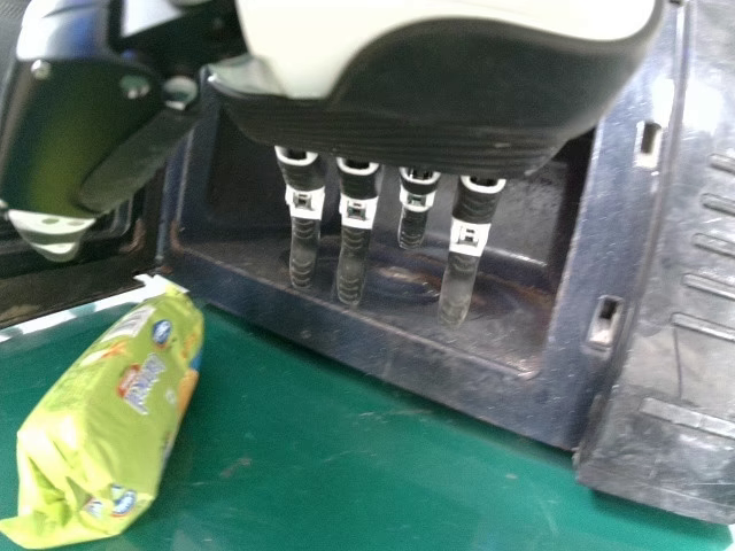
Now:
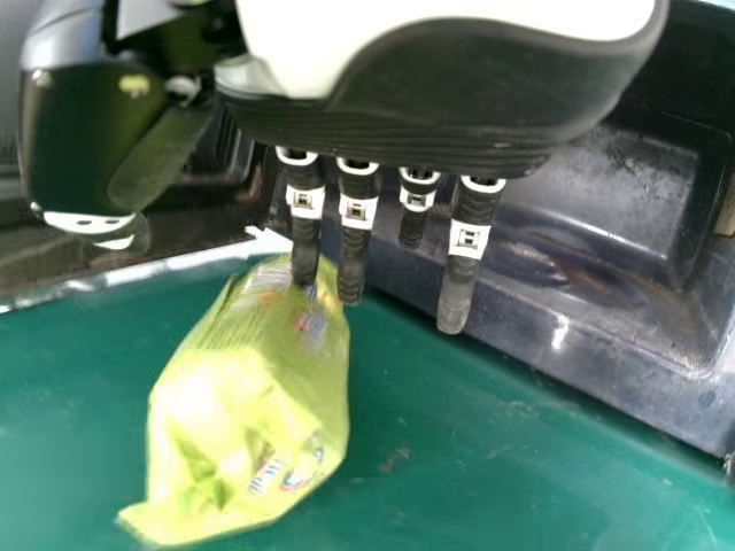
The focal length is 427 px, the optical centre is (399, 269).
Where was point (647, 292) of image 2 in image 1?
[521, 299]
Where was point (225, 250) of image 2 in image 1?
[116, 298]
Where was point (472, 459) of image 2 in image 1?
[308, 464]
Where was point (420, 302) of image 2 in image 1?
[284, 331]
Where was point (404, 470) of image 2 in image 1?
[243, 474]
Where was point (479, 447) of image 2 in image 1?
[317, 453]
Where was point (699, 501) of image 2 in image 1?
[543, 492]
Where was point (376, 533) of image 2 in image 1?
[208, 523]
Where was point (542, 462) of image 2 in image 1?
[377, 463]
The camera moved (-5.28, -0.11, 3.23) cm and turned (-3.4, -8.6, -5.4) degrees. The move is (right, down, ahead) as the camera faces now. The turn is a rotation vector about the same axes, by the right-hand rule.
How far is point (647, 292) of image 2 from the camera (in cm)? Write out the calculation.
In image 1: (521, 299)
Lens distortion: too large to triangulate
Depth ≈ 37.2 cm
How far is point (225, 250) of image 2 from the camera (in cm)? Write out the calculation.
In image 1: (116, 298)
Lens distortion: too large to triangulate
Depth ≈ 29.9 cm
